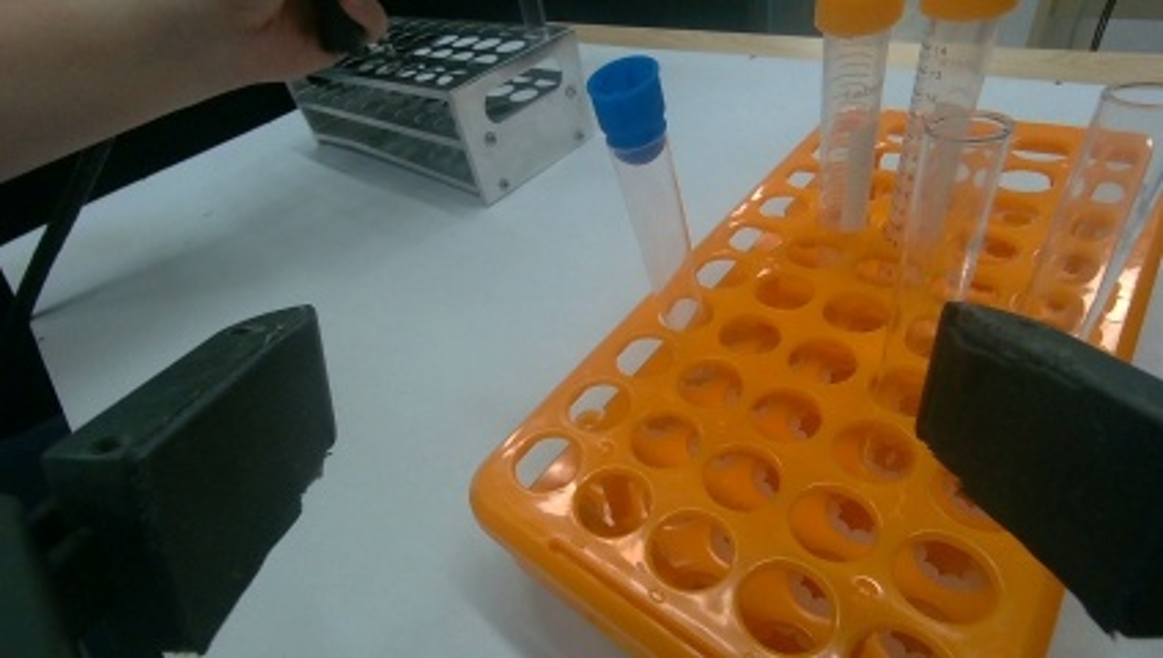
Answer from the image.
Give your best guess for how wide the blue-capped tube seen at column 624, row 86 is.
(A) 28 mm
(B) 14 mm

B

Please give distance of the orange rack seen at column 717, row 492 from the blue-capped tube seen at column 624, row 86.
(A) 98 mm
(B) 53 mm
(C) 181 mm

A

